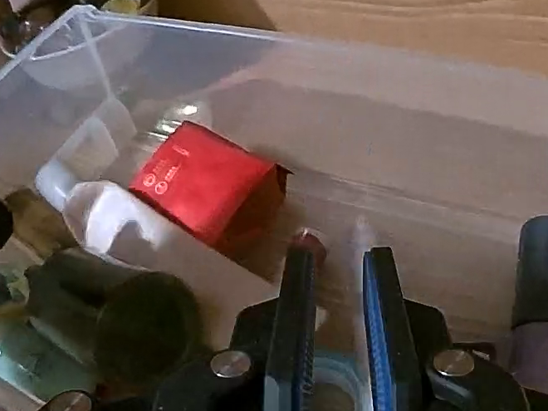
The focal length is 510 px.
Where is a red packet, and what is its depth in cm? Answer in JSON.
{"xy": [209, 184], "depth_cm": 20.2}
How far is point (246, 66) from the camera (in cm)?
20.9
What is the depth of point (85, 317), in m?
0.13
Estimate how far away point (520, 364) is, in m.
0.15
